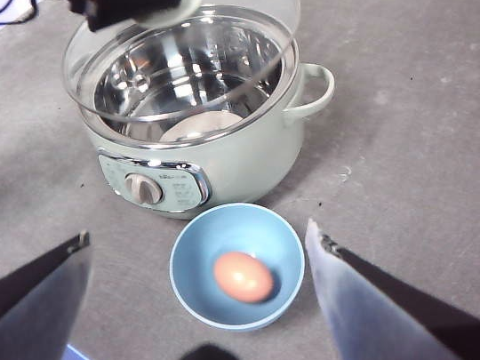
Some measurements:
Prompt: what's the forward distance to the open steamer from the fingertips along the gripper's axis
Reply in plain English.
Response: For the fingertips to be even with the open steamer, the arm must advance 24.5 centimetres.

Prompt: Along the approach direction, how far must the gripper still advance to reach the brown egg? Reply in plain English.
Response: Projected onto the approach axis, the distance from the fingertips to the brown egg comes to 18.6 centimetres.

Prompt: State the lateral offset of the brown egg with respect to the gripper tips. Reply in plain English.
Response: For the fingers to line up with the brown egg, the hand should shift 3.9 centimetres to the right.

Prompt: Homework: given the wrist camera view, must the robot's hand move up or down to point directly at the brown egg? Reply in plain English.
Response: To point straight at the brown egg, the robot's hand shifts in its camera picture down.

Prompt: Sideways move to line up with the open steamer, please. Reply in plain English.
Response: The off-center distance of the open steamer from the gripper centerline is 5.4 centimetres to the right.

